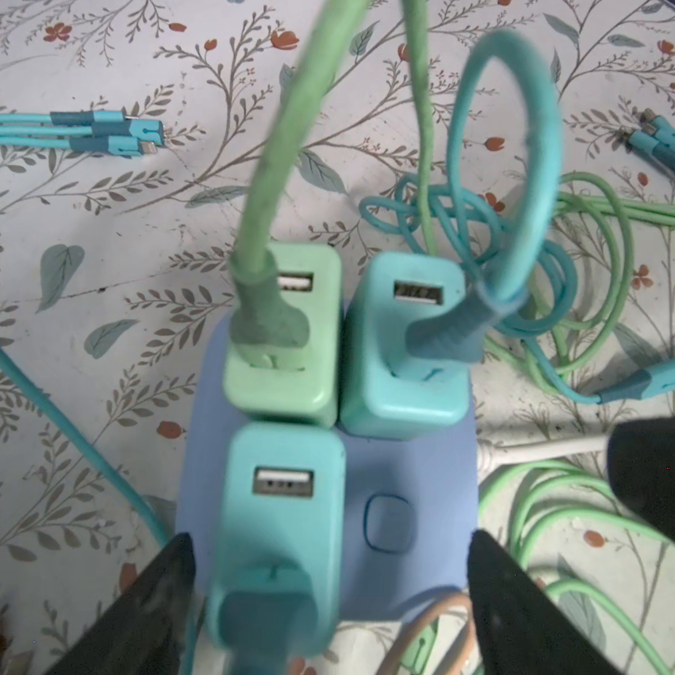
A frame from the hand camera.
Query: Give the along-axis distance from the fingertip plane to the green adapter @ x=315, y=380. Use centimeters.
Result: 1.1 centimeters.
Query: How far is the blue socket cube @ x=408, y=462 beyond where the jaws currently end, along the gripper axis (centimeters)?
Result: 3.4 centimeters.
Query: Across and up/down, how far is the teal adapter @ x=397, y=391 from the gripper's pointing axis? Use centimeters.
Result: 1.6 centimeters to the right, then 3.9 centimeters up.
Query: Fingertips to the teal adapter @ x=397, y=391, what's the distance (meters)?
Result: 0.043 meters.
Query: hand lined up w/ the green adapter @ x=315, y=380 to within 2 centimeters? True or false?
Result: False.
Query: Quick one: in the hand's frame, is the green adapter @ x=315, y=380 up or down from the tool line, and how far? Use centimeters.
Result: 4.1 centimeters up.
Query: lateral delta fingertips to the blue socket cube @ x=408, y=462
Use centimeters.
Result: 2.7 centimeters to the right.
